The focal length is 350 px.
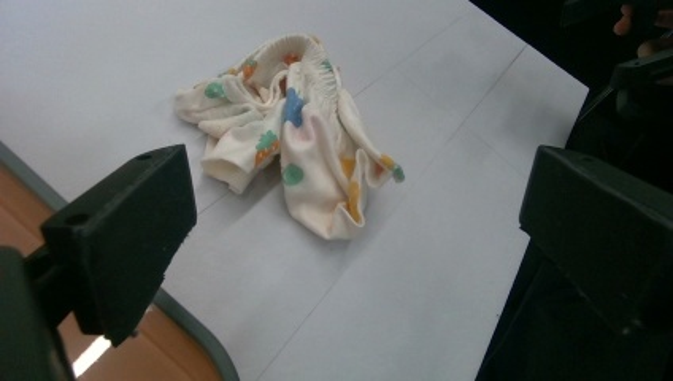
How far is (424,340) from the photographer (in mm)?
223

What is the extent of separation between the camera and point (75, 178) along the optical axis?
0.654 ft

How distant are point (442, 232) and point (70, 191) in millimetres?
250

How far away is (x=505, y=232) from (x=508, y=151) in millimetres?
102

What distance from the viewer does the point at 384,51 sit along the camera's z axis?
0.368m

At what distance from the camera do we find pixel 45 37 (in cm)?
24.2

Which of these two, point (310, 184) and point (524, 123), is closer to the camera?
point (310, 184)

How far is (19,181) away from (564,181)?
9.82 inches

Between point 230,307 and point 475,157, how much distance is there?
258mm

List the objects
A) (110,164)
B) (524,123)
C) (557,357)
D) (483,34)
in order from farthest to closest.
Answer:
1. (483,34)
2. (524,123)
3. (557,357)
4. (110,164)

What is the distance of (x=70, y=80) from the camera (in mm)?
231

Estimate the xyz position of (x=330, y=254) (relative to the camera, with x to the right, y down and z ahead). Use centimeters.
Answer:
(-0.4, 4.3, 23.1)

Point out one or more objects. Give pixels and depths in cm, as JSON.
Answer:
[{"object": "cloth", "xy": [292, 129], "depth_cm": 22.3}]

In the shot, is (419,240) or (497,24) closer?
(419,240)

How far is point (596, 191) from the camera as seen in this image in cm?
6.8

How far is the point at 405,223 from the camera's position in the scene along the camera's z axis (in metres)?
0.265

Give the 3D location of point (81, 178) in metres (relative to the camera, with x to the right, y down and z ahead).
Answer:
(-0.150, -0.007, 0.200)

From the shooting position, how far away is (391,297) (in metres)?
0.230
